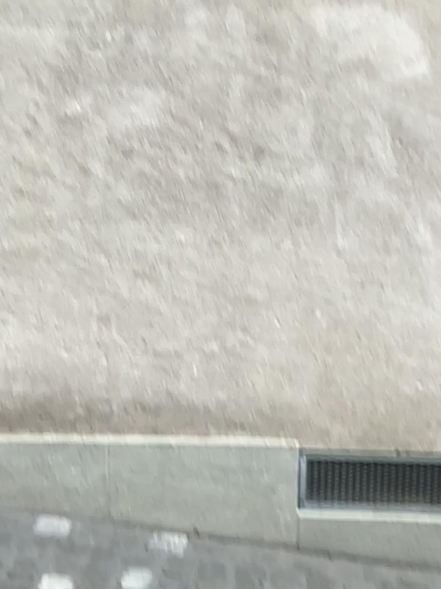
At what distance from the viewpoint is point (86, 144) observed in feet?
8.77

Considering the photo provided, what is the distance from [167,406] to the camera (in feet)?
9.32

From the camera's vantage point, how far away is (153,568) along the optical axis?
283 cm

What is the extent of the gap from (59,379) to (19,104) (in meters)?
0.80

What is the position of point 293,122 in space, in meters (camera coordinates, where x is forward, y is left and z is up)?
(2.60, -0.20, 0.47)

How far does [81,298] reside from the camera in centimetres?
278

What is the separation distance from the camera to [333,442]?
9.23ft

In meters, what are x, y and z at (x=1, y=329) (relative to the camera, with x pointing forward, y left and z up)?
(2.83, 0.64, -0.10)

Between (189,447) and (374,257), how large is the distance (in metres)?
0.79

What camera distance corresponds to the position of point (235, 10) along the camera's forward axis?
254cm

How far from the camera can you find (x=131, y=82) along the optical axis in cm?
262

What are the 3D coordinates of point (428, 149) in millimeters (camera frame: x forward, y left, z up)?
(2578, -571, 397)

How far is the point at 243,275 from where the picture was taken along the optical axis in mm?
2716

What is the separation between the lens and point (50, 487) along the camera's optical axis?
9.60 ft
